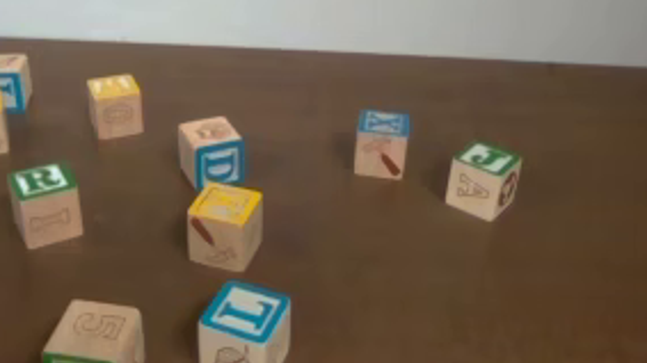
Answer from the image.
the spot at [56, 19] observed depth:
24 inches.
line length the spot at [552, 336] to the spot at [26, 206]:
10 inches.
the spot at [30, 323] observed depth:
13 inches.
